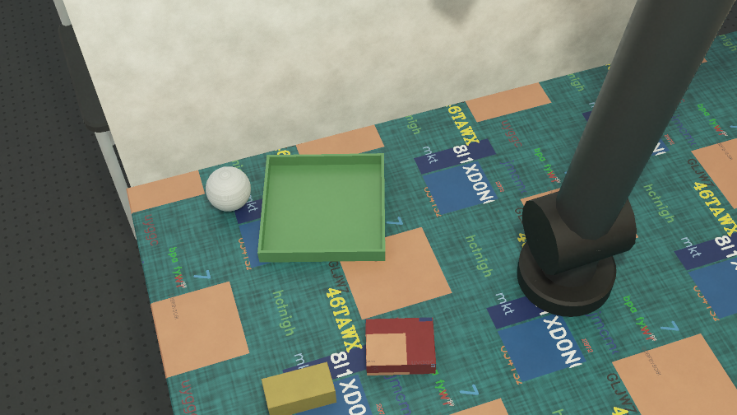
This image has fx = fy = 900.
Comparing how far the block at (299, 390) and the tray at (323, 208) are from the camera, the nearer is the block.
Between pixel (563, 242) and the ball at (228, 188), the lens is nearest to pixel (563, 242).
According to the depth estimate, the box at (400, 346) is 3.8 feet from the camera.
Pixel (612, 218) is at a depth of 3.6 feet.
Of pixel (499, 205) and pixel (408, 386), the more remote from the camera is pixel (499, 205).
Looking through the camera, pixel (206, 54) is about 4.8 feet away.
